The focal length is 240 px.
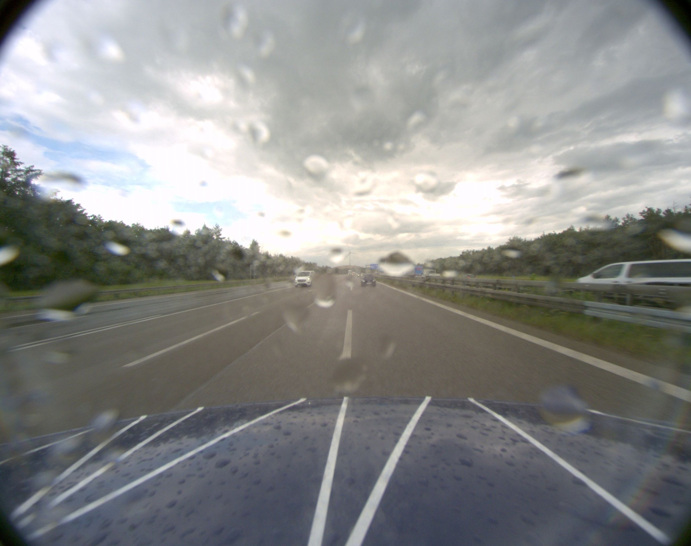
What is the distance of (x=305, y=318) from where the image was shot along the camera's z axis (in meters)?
9.03

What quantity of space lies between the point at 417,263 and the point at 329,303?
208 ft

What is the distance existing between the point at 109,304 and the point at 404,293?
66.9ft

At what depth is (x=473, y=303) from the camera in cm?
994

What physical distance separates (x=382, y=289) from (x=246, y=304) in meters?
12.0

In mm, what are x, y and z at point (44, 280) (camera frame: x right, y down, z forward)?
(-27899, 464, 22393)

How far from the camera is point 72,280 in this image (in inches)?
910

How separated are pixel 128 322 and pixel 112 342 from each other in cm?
340

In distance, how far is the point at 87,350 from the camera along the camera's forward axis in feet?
19.3

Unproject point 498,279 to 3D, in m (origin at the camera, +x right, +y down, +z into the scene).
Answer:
(33.81, 0.91, 54.03)

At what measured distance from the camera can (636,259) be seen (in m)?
49.5

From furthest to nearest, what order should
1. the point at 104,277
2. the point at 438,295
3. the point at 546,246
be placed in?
the point at 546,246 > the point at 104,277 > the point at 438,295

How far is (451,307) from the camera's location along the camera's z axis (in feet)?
35.4

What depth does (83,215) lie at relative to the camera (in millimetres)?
38186

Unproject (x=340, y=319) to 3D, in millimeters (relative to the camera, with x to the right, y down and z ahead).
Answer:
(-237, 1578, 8719)

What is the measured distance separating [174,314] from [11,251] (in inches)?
891

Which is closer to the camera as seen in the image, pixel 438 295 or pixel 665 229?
pixel 438 295

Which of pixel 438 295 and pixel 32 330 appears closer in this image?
pixel 32 330

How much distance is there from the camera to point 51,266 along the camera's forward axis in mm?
22305

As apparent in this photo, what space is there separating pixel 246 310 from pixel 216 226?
56120mm

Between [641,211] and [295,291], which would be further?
[641,211]

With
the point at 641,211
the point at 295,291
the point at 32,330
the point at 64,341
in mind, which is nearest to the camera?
the point at 64,341

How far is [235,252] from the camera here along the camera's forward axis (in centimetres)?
6299
